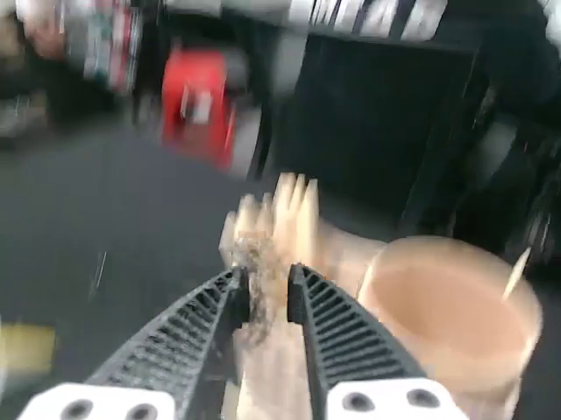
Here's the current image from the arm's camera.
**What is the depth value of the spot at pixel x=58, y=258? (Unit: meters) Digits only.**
0.414

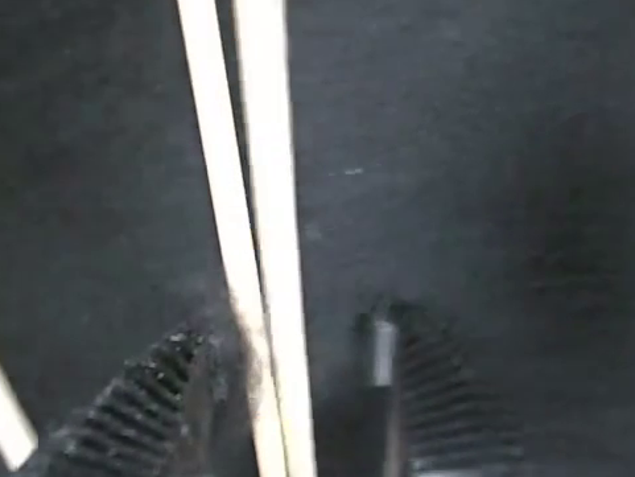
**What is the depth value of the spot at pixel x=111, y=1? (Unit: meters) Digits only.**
0.098

